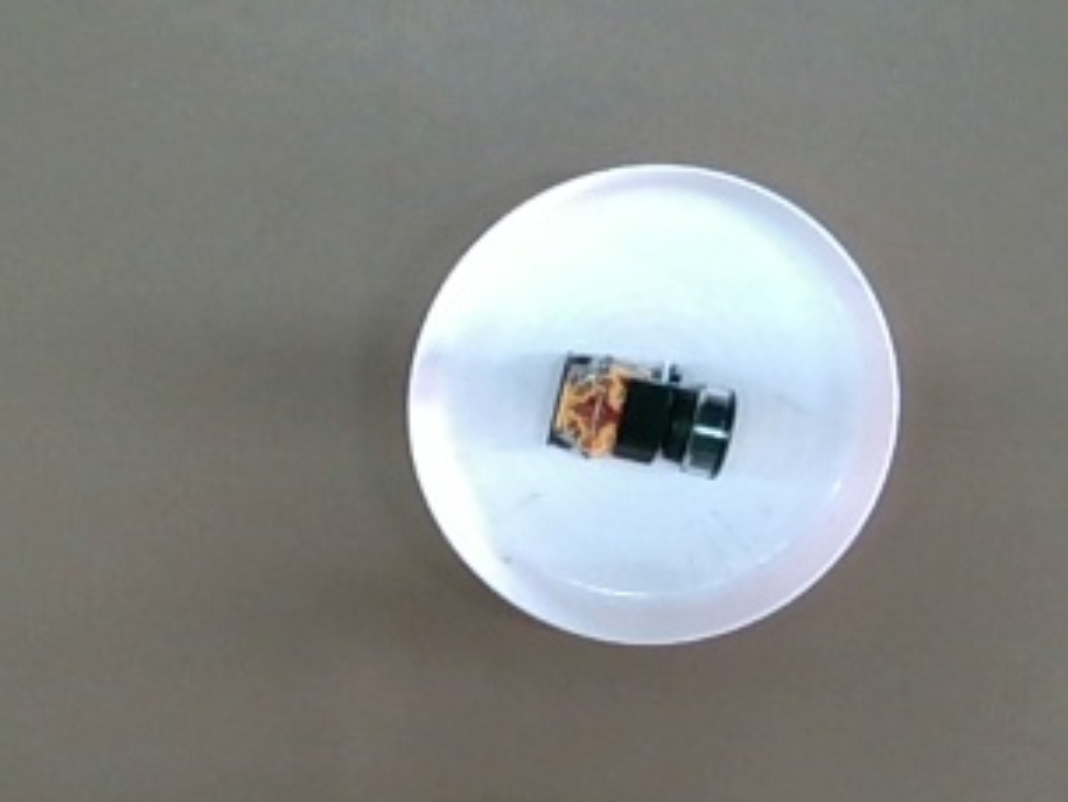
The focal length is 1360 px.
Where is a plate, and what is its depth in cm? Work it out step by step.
Location: (656, 267)
Edge pixels: (482, 576), (826, 232)
Apparent size = √((826 - 482)² + (576 - 232)²) = 486 px
Real size ≈ 18.6 cm
Depth = focal length · real size / apparent size = 1360 · 18.6 / 486 = 52.0 cm
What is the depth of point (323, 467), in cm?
53.8
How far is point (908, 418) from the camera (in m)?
0.53
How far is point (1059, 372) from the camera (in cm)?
52.0
